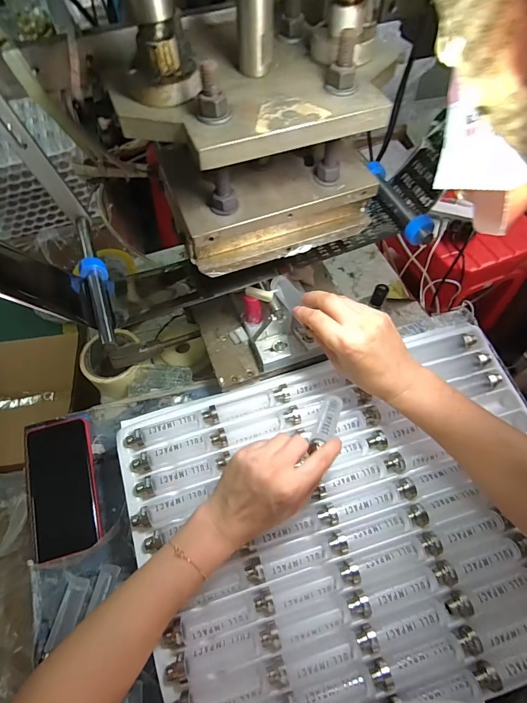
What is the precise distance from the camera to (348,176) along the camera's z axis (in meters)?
0.33

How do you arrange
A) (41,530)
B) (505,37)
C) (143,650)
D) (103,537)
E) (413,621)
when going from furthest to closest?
(41,530), (103,537), (413,621), (143,650), (505,37)

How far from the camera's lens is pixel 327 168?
316mm

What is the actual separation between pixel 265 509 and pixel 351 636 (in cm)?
14.7

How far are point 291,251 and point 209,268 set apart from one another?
80mm

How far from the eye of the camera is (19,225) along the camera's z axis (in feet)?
3.64

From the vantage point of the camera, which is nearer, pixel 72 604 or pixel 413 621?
pixel 413 621

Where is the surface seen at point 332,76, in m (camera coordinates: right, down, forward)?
(0.047, -0.186, 0.267)

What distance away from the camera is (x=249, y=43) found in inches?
10.70

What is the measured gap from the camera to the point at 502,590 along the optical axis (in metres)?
0.30

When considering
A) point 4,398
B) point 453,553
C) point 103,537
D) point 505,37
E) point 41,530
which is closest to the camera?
point 505,37

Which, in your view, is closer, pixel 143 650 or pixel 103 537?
pixel 143 650

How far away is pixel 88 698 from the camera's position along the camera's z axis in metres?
0.21

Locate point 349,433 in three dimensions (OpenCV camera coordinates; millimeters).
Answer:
(93, 91, 369)

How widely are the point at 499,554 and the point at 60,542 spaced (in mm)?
764

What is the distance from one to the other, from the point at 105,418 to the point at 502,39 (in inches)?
18.56

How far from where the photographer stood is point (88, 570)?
0.36 m

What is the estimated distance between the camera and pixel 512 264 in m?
0.88

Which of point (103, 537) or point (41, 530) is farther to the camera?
point (41, 530)

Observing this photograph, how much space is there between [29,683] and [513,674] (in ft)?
1.27

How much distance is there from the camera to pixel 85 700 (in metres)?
0.21

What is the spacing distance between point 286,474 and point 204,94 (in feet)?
0.88

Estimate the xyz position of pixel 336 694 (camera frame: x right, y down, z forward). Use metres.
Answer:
(0.062, 0.291, 0.261)
